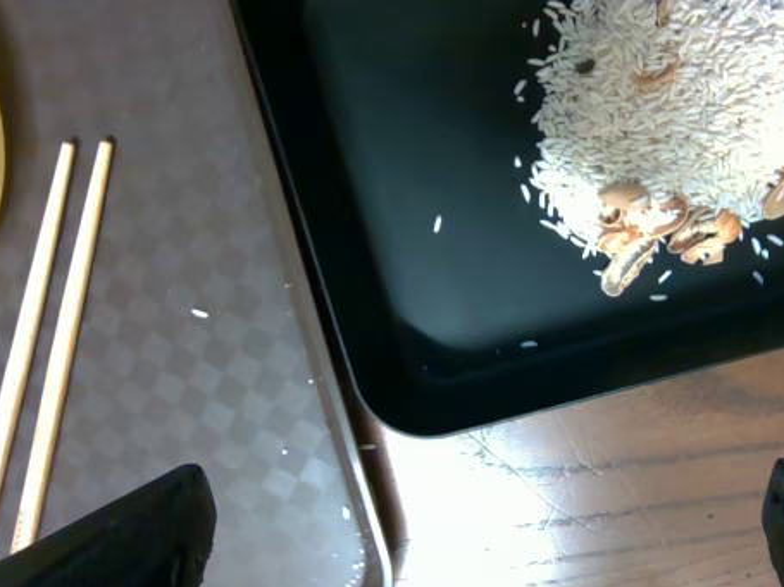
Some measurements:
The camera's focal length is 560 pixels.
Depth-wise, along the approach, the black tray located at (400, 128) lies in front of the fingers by 15.9cm.
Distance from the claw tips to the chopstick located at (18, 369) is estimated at 25.3cm.
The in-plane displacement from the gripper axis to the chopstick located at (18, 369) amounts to 20.4cm left and 5.6cm down.
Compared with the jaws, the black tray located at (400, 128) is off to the left.
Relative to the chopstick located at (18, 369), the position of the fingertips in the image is lower.
